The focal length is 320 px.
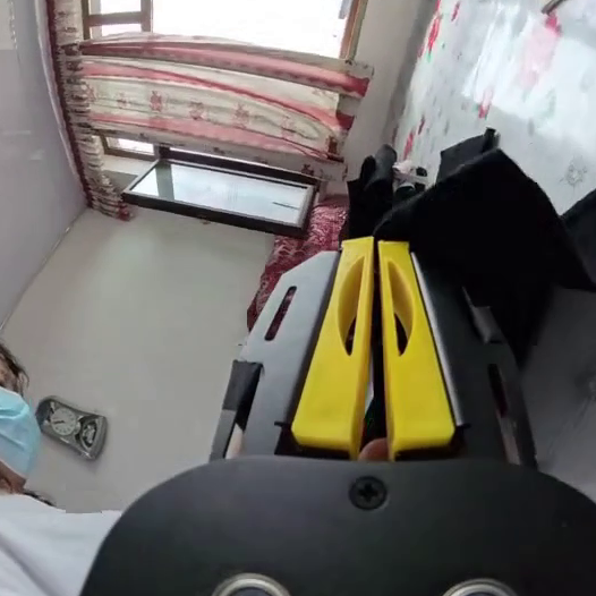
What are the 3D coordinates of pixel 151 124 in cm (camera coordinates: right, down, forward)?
(-114.7, -122.6, 204.5)

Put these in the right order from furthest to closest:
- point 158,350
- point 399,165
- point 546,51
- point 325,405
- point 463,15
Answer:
point 158,350
point 399,165
point 463,15
point 546,51
point 325,405

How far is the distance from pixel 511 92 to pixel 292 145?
1736mm

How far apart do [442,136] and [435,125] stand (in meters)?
0.114

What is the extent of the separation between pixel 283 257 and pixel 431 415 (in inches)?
81.20

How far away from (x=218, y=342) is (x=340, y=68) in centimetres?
190.2

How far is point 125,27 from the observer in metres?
1.650

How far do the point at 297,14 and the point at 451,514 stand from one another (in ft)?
7.408

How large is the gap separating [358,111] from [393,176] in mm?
1059

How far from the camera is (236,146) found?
1992 millimetres

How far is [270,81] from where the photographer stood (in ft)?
5.421

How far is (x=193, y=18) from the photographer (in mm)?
1586

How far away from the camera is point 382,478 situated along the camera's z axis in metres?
0.050

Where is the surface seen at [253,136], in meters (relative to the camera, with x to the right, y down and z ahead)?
(-0.333, -1.063, 1.967)

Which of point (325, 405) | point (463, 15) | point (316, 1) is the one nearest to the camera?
point (325, 405)

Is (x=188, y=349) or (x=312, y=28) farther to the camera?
(x=188, y=349)

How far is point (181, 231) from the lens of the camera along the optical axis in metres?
2.705

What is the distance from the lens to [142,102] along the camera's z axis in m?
1.931

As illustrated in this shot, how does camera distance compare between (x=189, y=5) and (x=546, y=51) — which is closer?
(x=546, y=51)

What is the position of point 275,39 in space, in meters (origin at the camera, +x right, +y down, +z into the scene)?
(-0.215, -1.624, 1.618)

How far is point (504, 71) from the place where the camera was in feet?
1.334

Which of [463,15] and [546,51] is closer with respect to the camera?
[546,51]

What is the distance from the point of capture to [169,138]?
6.805 ft
